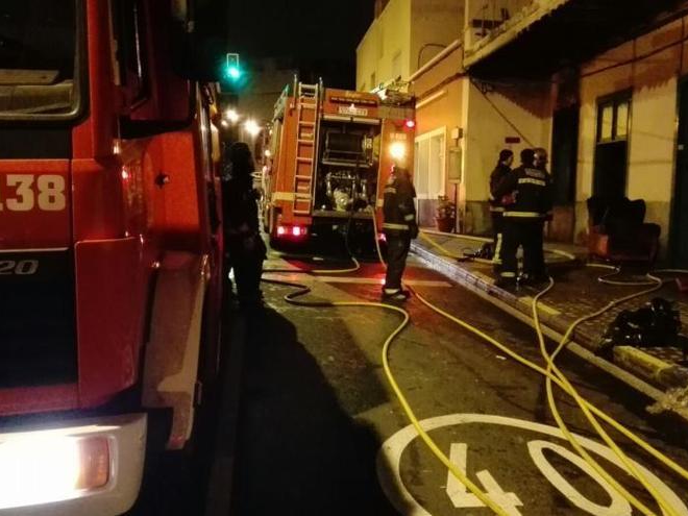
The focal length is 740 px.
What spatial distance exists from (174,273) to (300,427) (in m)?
1.86

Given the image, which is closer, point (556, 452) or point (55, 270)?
point (55, 270)

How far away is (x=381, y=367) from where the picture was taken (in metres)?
6.13

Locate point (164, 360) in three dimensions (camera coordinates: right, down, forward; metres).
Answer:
(-0.69, 0.39, 2.88)

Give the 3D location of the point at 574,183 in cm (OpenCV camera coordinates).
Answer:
(502, -161, 1581)

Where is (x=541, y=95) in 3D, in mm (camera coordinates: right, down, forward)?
(4769, -3925, 17605)

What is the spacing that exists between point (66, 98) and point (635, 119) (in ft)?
38.9

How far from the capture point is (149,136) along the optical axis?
2.91m

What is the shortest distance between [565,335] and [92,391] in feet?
18.3

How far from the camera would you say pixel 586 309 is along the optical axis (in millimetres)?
8318

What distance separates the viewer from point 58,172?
2435 mm

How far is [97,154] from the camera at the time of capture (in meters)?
2.49

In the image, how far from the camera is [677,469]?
160 inches

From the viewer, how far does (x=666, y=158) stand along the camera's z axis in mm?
11570

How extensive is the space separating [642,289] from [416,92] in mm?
16449

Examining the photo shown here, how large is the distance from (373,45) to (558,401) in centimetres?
3201

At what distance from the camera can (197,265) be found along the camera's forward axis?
3.52 m

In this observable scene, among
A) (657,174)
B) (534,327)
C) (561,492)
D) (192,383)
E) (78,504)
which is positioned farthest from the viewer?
(657,174)

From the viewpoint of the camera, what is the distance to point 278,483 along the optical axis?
3898 millimetres

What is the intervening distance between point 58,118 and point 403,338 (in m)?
5.11

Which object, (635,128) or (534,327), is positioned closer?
(534,327)

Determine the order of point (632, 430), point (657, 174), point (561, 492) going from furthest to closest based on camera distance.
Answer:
1. point (657, 174)
2. point (632, 430)
3. point (561, 492)

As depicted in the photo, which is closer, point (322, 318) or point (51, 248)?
point (51, 248)
